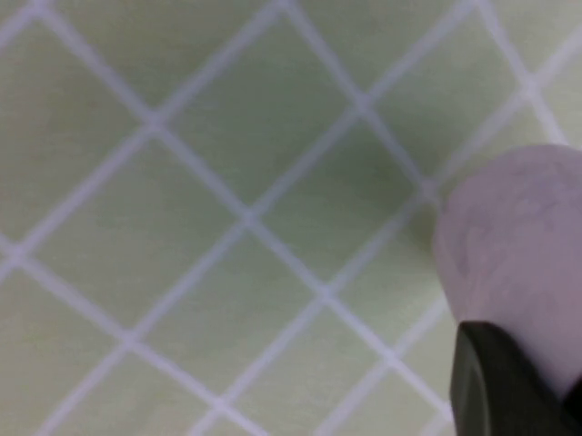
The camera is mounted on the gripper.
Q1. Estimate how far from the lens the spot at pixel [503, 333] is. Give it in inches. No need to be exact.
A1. The estimated depth of the spot at pixel [503, 333] from the camera is 4 in.

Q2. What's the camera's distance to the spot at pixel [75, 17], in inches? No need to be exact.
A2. In camera coordinates, the spot at pixel [75, 17] has a depth of 7 in.

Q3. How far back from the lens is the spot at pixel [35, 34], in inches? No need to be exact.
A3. The camera sees the spot at pixel [35, 34] at a depth of 7 in.

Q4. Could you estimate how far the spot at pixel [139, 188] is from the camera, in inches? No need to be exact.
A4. Relative to the camera, the spot at pixel [139, 188] sits at a depth of 8 in.

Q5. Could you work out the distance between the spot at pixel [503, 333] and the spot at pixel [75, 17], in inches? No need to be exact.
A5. A straight line from the spot at pixel [503, 333] to the spot at pixel [75, 17] would be 6 in long.

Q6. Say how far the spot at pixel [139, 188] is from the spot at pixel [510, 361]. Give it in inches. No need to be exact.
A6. The segment joining the spot at pixel [139, 188] and the spot at pixel [510, 361] has a length of 5 in.

